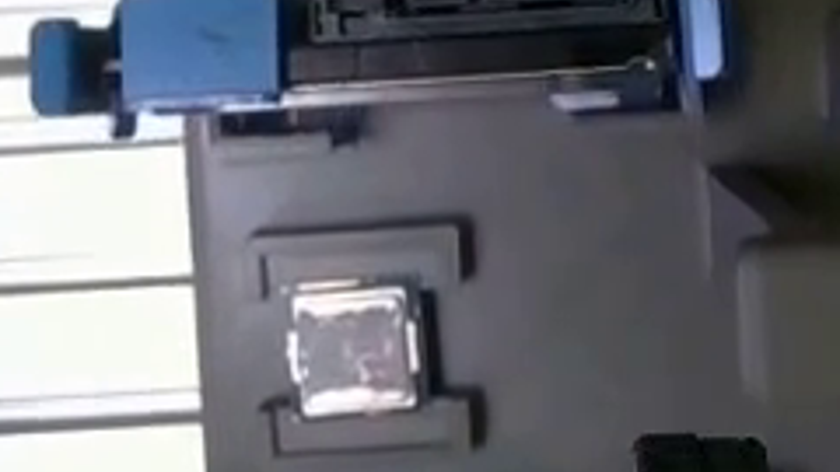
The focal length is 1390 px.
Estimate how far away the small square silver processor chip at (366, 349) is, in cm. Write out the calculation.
True span: about 3.4 cm
Opposite edges: (288, 354), (417, 346)
Span in the image = sqrt((417 - 288)^2 + (354 - 346)^2) = 129 px
Distance from the camera = focal length * true span / span in the image = 1390 * 3.4 / 129 = 36.6 cm
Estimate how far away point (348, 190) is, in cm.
37.8
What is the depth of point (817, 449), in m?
0.385
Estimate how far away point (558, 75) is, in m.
0.236
